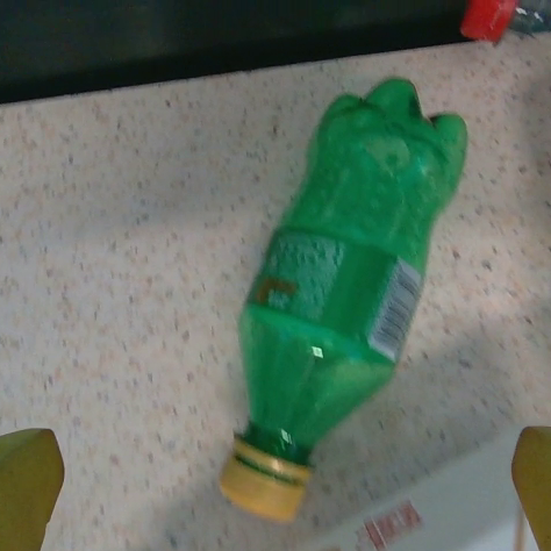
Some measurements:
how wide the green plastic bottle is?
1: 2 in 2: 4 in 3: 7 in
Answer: 1: 2 in
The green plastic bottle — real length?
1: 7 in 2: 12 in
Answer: 1: 7 in
